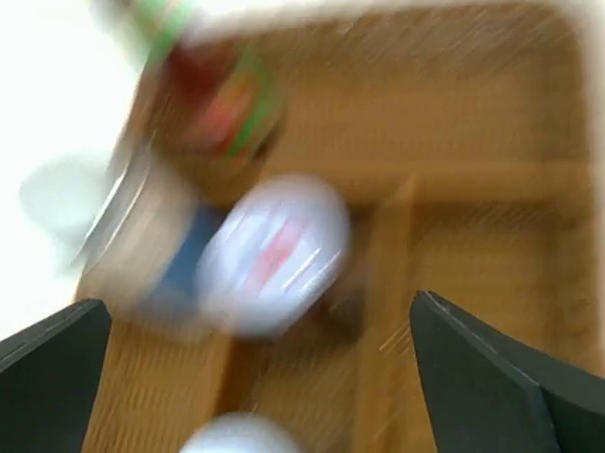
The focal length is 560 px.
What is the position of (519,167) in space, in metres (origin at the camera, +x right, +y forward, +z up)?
(0.129, 0.337, 0.035)

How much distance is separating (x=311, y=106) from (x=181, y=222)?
160 millimetres

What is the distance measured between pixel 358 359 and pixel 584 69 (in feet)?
0.645

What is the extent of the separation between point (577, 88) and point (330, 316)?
185 millimetres

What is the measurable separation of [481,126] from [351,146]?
0.274 feet

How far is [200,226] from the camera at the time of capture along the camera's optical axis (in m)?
0.302

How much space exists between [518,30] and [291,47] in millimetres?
144

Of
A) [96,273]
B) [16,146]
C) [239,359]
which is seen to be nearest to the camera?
[96,273]

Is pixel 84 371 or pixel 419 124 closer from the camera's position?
pixel 84 371

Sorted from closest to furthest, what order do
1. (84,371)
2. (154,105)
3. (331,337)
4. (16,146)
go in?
(84,371) < (331,337) < (154,105) < (16,146)

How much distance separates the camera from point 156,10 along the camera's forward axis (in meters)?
0.271

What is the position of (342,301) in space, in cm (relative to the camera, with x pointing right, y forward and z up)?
(2.4, 33.8, -4.5)

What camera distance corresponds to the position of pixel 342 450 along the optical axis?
1.003 ft

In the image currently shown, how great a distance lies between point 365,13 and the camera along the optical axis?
353 mm

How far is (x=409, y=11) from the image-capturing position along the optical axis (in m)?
0.346

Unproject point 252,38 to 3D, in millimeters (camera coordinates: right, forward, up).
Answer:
(-35, 384, 130)

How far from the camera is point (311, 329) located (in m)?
0.338

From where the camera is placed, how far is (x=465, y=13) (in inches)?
13.32

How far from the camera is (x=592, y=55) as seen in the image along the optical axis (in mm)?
294

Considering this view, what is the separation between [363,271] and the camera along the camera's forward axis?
1.118ft

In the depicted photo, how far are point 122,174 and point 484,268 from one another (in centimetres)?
20.4

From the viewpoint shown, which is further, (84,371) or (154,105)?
(154,105)

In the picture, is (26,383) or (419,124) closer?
(26,383)
